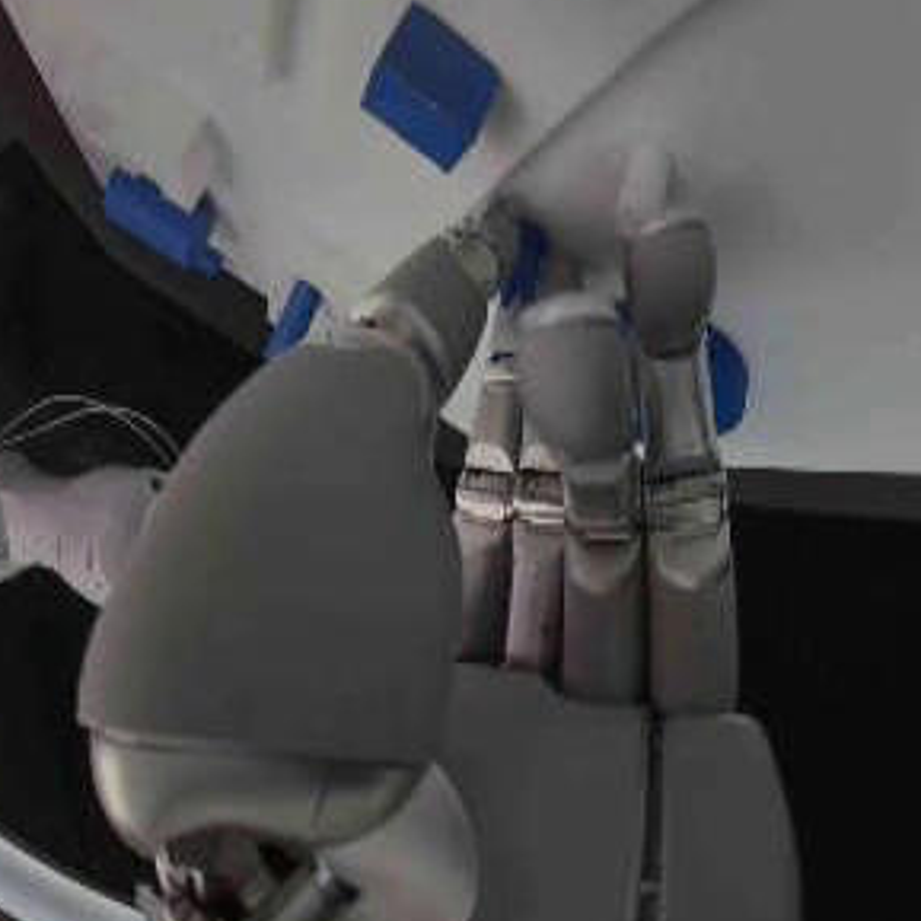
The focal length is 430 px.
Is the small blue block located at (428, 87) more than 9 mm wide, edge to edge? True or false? True.
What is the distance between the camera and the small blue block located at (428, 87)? 0.069 m.
